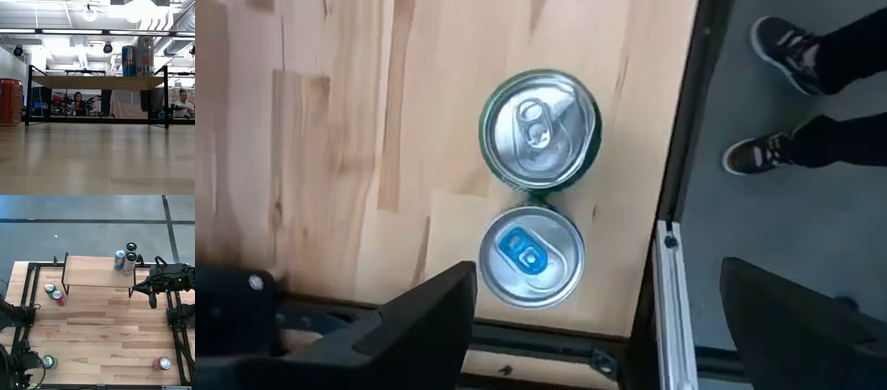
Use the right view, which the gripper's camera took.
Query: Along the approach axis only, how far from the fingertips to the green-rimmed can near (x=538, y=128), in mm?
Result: About 87 millimetres, forward only.
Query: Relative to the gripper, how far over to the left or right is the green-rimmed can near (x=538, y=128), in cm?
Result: 2.0 centimetres left or so.
